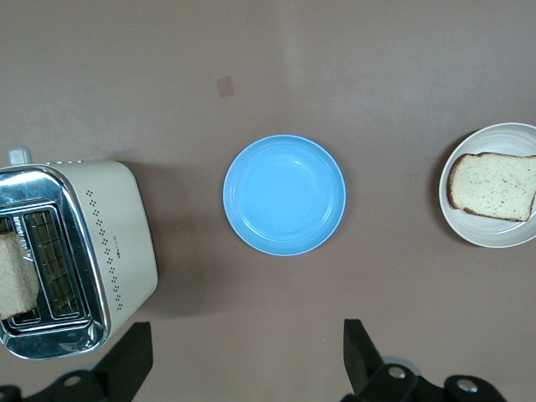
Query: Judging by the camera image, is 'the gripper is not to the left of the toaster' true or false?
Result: True
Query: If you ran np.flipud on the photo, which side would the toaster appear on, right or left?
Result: Left
